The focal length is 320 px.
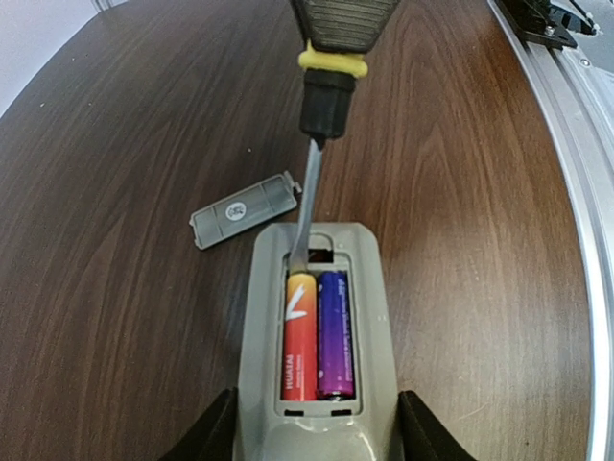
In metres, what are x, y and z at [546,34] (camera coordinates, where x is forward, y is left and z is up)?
(0.214, -0.224, 0.200)

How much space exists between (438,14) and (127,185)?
0.319 meters

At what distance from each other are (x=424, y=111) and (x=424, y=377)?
15.6 cm

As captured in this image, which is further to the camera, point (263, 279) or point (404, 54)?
point (404, 54)

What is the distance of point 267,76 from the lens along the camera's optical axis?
224 millimetres

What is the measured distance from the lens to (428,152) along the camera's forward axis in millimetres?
173

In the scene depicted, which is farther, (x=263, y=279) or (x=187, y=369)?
(x=187, y=369)

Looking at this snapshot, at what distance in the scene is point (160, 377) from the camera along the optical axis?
0.133 m

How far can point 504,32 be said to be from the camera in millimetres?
233

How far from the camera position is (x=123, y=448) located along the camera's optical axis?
0.117m

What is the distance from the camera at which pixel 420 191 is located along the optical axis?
0.528ft

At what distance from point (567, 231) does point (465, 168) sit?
2.71 inches

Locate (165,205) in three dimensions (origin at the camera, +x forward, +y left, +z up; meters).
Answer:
(0.179, 0.090, 0.021)

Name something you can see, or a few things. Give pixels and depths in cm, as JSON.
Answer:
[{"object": "small grey cover plate", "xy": [245, 208], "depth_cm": 16.7}, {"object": "grey remote control", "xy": [369, 288], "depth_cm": 10.8}]

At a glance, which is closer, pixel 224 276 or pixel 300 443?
pixel 300 443

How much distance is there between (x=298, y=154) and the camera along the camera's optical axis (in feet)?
0.597

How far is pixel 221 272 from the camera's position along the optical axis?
15.4 cm

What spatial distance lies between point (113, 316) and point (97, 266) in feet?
0.124
